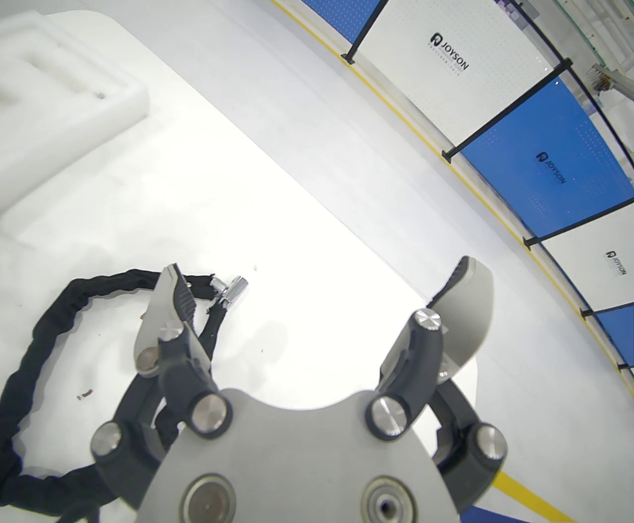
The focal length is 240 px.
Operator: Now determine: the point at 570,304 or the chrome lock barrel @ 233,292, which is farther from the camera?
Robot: That would be the point at 570,304.
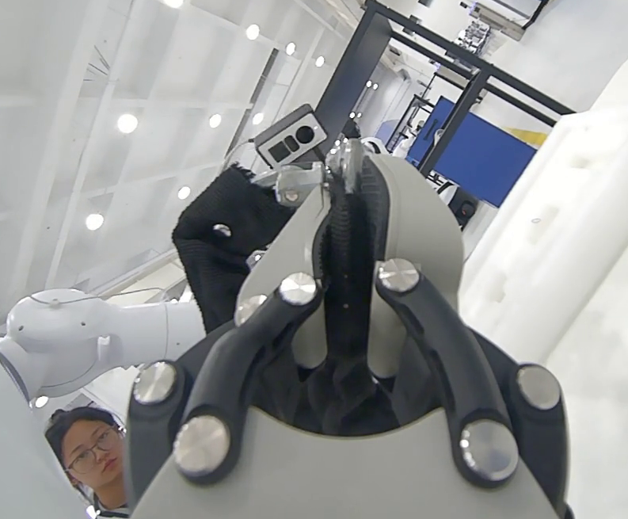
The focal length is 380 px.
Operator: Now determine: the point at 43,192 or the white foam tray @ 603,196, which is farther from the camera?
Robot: That would be the point at 43,192.
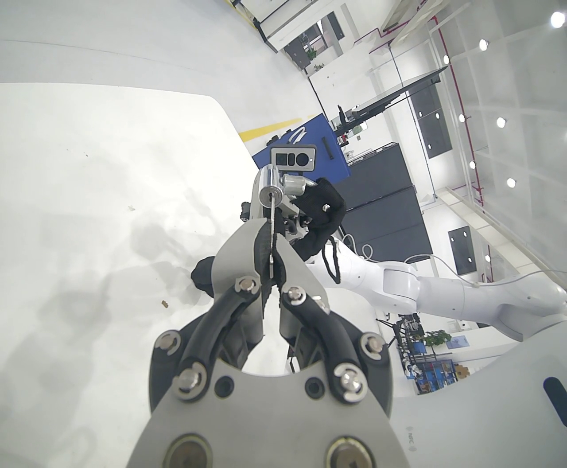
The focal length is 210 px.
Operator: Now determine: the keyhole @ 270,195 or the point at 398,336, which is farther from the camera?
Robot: That would be the point at 398,336.
